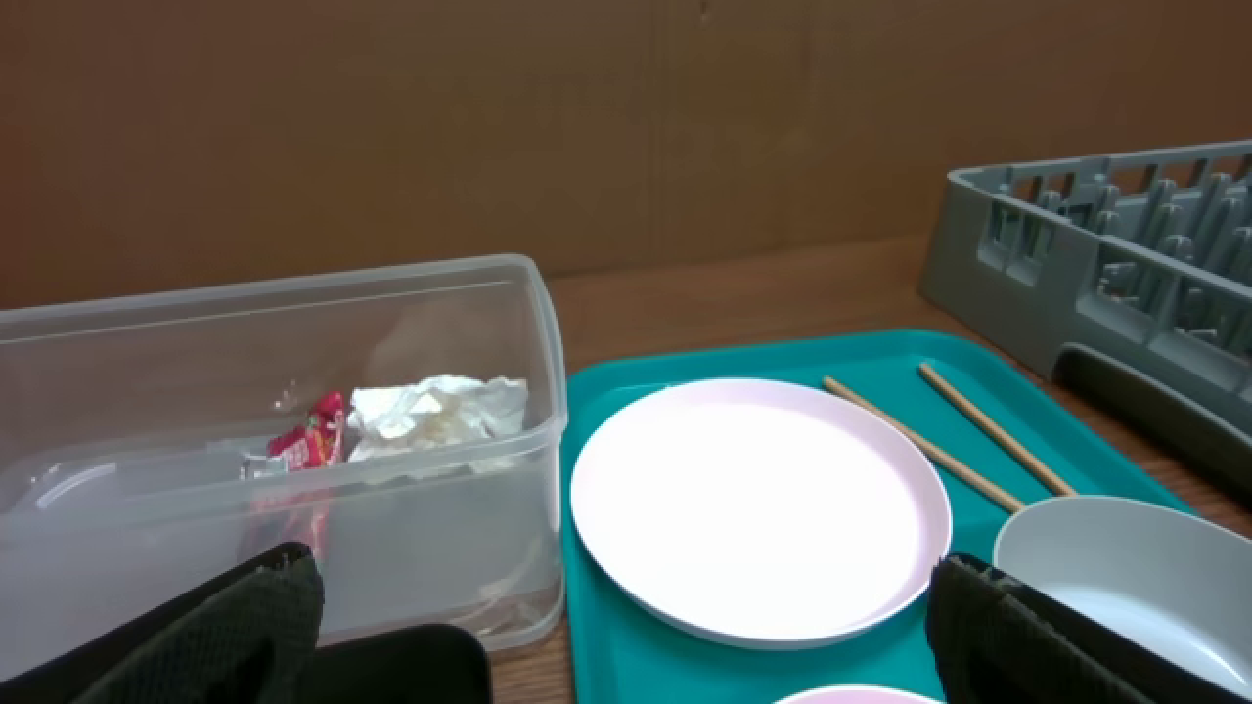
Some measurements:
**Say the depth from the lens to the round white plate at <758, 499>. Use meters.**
Roughly 0.339 meters.

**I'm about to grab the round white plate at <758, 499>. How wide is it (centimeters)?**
Roughly 18.3 centimeters.

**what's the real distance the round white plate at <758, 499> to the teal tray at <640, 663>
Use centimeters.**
Straight line: 11.1 centimeters.

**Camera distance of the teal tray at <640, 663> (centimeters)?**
Approximately 26.5 centimeters.

